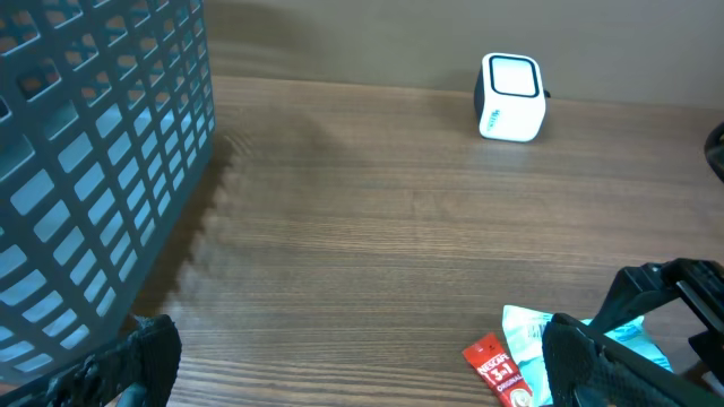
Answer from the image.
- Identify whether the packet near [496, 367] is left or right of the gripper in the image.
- Right
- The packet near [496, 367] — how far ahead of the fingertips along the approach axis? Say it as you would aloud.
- Fourteen centimetres
